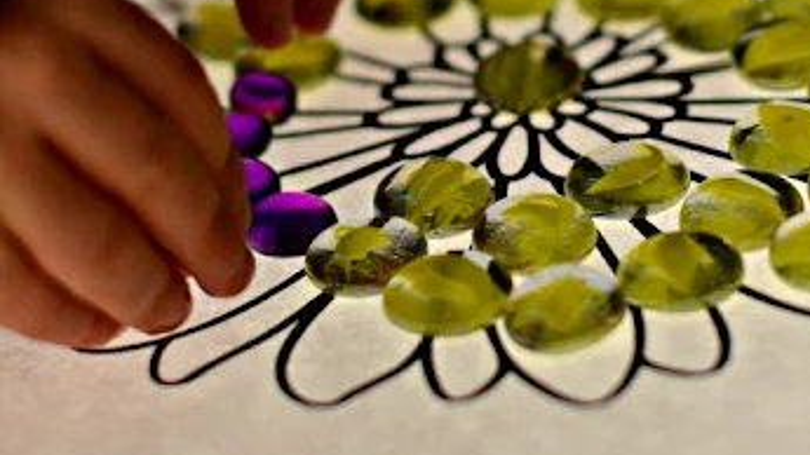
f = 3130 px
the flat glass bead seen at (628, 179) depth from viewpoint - 453mm.
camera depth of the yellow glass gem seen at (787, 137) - 460mm.
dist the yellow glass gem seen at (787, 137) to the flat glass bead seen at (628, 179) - 25mm.
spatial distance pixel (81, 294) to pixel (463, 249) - 60mm.
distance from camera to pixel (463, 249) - 447mm.
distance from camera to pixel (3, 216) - 407mm.
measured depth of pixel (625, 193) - 452mm.
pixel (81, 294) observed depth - 416mm.
